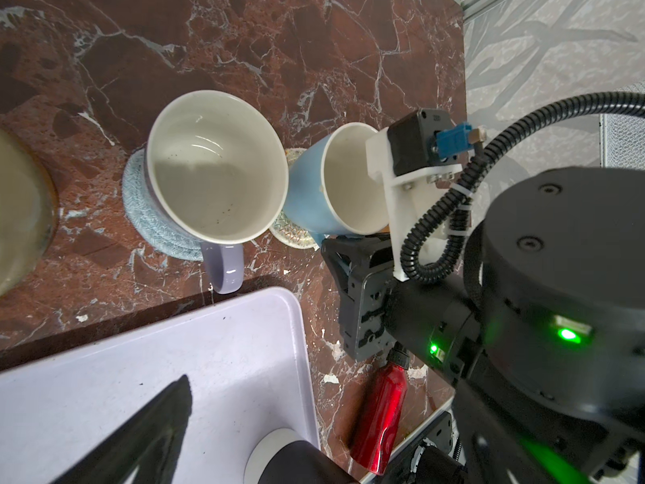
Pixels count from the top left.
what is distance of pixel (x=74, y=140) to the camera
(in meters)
Looks like 0.195m.
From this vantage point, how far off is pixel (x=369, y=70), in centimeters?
Roughly 38.0cm from the viewpoint.
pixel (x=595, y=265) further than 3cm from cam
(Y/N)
Y
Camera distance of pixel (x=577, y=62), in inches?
Pixel (x=577, y=62) sits about 18.8in away.
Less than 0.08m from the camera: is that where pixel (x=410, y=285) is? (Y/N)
N
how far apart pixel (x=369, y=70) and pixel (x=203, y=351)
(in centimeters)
approx 38.5cm
